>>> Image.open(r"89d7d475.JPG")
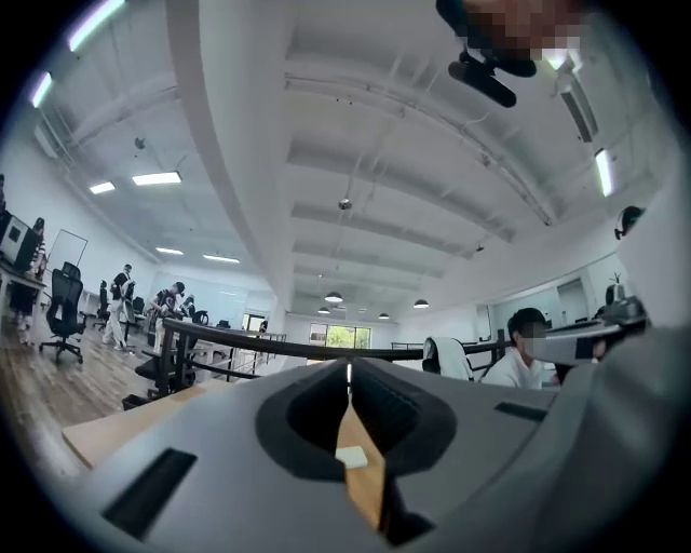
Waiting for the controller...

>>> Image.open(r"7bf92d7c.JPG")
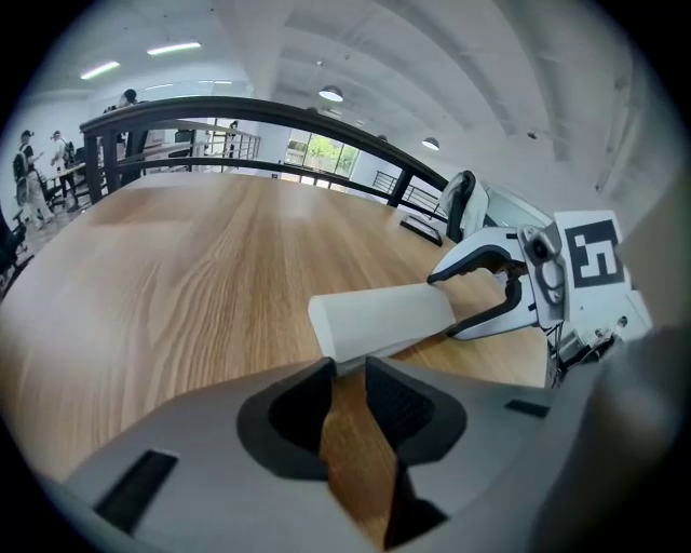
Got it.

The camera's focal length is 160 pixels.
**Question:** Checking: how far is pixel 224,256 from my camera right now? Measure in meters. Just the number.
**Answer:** 0.16

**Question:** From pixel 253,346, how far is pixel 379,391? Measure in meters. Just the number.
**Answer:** 0.09

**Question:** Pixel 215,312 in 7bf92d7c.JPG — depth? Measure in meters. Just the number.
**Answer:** 0.11

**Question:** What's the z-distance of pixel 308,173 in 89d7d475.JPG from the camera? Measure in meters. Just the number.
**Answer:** 2.55

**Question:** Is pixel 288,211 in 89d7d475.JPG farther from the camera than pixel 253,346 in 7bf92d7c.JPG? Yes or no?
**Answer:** yes

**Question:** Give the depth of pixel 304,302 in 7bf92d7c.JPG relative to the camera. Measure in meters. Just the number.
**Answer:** 0.15

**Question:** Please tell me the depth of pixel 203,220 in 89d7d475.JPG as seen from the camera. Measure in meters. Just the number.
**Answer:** 3.34

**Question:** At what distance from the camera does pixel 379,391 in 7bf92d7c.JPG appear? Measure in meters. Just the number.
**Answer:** 0.08

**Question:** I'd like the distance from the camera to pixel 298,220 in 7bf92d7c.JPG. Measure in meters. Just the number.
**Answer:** 0.28

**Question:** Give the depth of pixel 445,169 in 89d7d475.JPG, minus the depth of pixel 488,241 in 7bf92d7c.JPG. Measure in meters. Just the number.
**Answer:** 2.05

